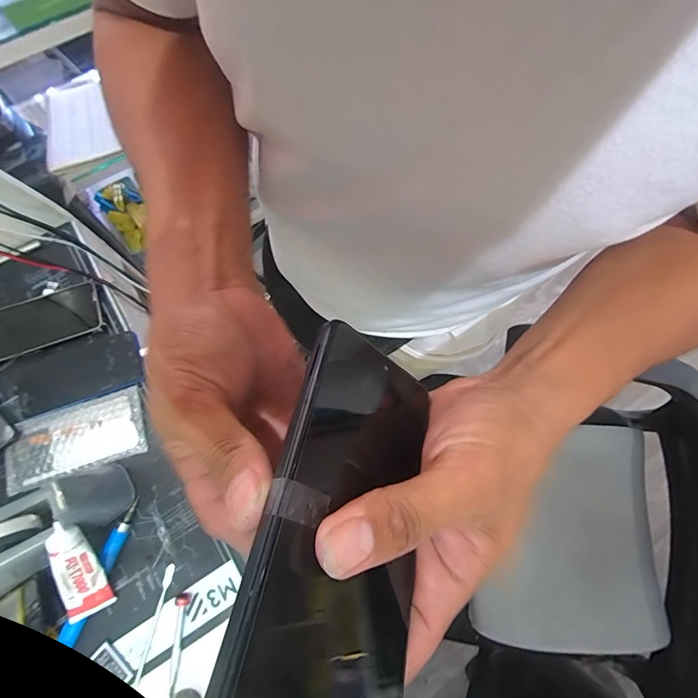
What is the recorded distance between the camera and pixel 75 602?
433mm

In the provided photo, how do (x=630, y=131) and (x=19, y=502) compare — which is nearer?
(x=630, y=131)

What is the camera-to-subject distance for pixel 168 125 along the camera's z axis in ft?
0.817

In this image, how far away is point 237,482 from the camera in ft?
0.475

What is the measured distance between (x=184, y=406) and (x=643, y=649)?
2.691ft

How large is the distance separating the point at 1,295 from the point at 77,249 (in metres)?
0.125

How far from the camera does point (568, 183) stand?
0.155 m

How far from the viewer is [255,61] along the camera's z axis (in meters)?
0.172

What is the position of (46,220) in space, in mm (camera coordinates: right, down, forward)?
(-441, -187, 576)

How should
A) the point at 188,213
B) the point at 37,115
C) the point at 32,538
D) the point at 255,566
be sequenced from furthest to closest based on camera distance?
the point at 37,115
the point at 32,538
the point at 188,213
the point at 255,566

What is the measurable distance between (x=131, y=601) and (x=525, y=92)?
596 mm

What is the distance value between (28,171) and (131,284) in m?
0.416

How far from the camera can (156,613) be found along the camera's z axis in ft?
1.505

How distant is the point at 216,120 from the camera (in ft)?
0.863

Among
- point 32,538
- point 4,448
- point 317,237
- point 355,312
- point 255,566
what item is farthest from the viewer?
point 4,448

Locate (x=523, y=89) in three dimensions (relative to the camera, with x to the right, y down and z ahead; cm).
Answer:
(5.9, -8.8, 13.3)

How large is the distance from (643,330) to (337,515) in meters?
0.215

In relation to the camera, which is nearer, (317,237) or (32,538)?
(317,237)

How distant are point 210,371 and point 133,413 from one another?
1.352 ft

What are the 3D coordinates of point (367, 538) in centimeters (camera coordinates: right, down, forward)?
(0.6, 6.5, 13.5)

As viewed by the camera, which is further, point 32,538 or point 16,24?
point 16,24

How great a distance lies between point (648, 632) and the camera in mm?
624

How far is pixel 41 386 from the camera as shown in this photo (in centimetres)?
52.9
